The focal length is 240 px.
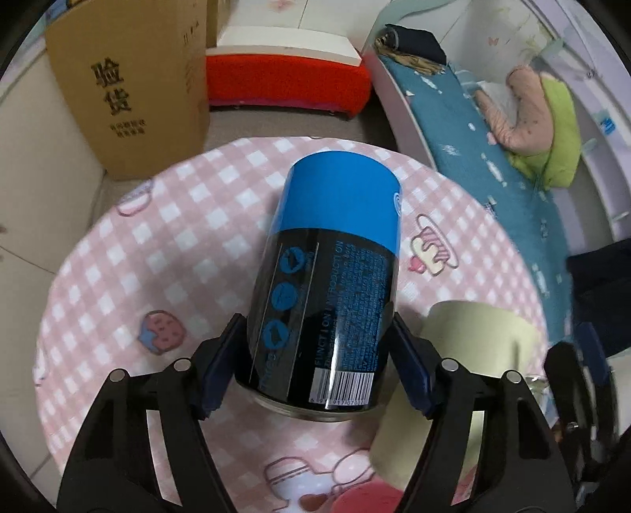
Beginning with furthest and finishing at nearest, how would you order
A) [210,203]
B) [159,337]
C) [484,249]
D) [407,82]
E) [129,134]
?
[407,82] > [129,134] > [484,249] > [210,203] > [159,337]

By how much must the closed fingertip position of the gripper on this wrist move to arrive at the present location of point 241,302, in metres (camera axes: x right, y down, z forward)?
(-0.043, -0.007, 0.003)

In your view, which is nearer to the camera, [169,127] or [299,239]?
[299,239]

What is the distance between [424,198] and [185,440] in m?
0.222

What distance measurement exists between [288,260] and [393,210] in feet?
0.182

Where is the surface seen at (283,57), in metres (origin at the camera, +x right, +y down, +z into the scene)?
(-0.132, -0.799, 0.741)

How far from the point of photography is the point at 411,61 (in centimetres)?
79.8

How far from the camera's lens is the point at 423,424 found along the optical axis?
0.274 feet

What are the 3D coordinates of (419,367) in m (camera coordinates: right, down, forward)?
(0.036, 0.040, 0.073)

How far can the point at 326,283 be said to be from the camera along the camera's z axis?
88 mm

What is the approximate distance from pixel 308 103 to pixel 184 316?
1.162m

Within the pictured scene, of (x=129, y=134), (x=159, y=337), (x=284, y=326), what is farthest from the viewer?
(x=129, y=134)

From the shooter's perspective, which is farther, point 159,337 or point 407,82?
point 407,82

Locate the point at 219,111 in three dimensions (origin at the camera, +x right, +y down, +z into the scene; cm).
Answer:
(-46.9, -69.1, 96.8)

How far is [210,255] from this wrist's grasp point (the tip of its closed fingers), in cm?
7.2

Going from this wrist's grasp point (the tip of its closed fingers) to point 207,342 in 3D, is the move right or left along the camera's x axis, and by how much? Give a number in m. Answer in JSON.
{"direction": "left", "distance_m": 0.042}

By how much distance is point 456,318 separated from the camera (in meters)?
0.104

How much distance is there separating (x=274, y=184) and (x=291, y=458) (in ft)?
0.600

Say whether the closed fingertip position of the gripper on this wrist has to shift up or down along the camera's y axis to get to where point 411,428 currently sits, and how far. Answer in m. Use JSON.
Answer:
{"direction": "down", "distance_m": 0.048}

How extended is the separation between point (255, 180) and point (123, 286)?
0.115 meters

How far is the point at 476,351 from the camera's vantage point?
89 mm

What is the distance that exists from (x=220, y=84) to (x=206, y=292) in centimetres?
104.1

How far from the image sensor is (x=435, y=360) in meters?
0.076

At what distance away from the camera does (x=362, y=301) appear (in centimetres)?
8.9

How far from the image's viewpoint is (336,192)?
0.101m

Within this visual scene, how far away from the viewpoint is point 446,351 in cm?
9.8

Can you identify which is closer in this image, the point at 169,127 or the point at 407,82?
the point at 169,127
